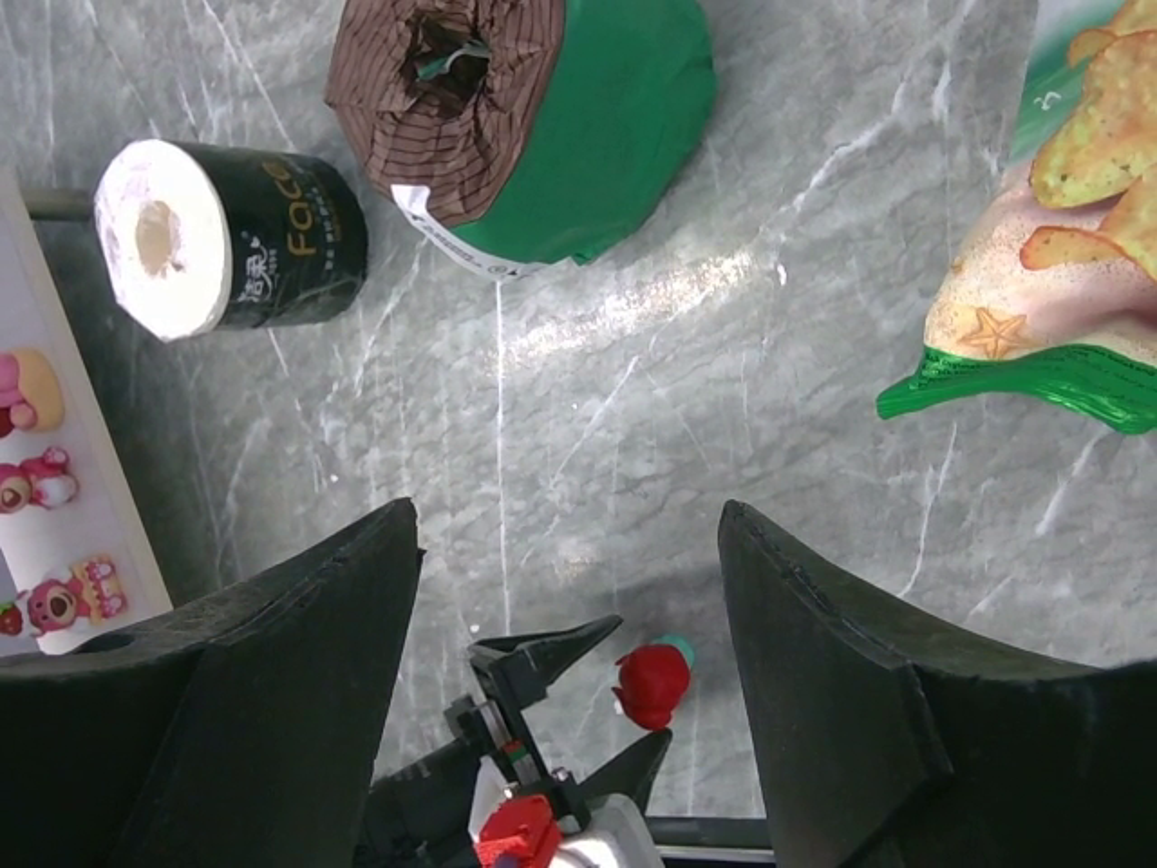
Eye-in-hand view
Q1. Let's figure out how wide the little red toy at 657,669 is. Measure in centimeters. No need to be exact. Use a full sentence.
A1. The width of the little red toy at 657,669 is 4 cm.

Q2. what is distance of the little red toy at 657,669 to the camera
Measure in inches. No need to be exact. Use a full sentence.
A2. From the lens, the little red toy at 657,669 is about 14 in away.

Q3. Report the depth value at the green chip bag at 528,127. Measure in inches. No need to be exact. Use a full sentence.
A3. The z-distance from the camera to the green chip bag at 528,127 is 9 in.

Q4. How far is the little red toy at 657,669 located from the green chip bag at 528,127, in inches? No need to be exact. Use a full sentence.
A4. The segment joining the little red toy at 657,669 and the green chip bag at 528,127 has a length of 10 in.

